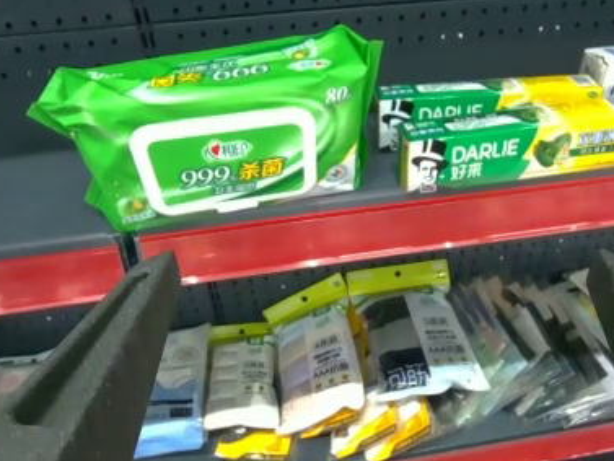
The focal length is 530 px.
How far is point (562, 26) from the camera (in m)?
0.666
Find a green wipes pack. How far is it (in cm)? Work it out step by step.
Pixel: (220, 131)
Endpoints: (80, 152), (368, 108)
Size in the image = sqrt((368 - 80)^2 + (152 - 108)^2) = 291 px
Actual size ≈ 18.9 cm
Depth = focal length * actual size / size in the image = 530 * 18.9 / 291 = 34.4 cm
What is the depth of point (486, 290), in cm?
102.2
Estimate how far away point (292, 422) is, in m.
0.815
